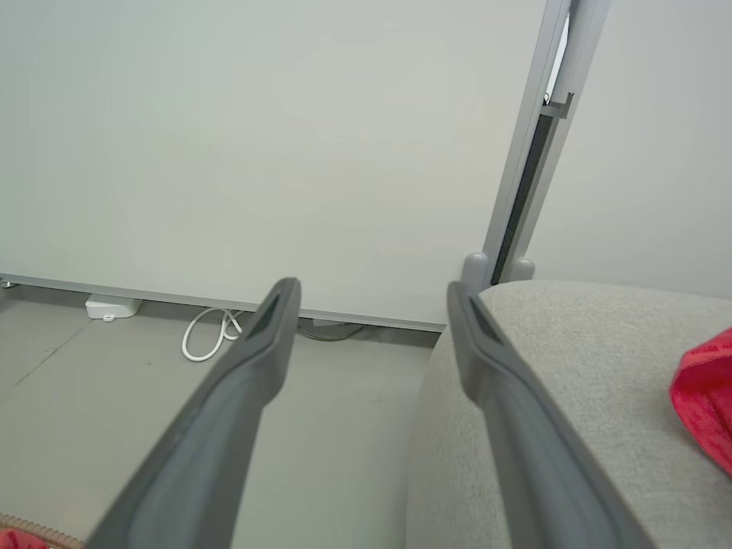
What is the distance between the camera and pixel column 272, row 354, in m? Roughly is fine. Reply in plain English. The camera sees pixel column 272, row 354 at a depth of 0.08 m.
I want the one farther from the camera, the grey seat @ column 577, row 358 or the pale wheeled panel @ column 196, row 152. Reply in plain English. Depth comparison of the grey seat @ column 577, row 358 and the pale wheeled panel @ column 196, row 152: the farther is the pale wheeled panel.
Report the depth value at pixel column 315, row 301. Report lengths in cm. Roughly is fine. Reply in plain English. From the lens, pixel column 315, row 301 is about 71 cm away.
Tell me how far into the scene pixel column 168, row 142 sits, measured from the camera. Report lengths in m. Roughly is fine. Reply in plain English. The camera sees pixel column 168, row 142 at a depth of 0.58 m.
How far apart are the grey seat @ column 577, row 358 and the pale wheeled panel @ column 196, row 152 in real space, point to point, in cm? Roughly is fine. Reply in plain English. Between the grey seat @ column 577, row 358 and the pale wheeled panel @ column 196, row 152, the distance is 58 cm.
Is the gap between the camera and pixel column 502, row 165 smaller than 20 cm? nope
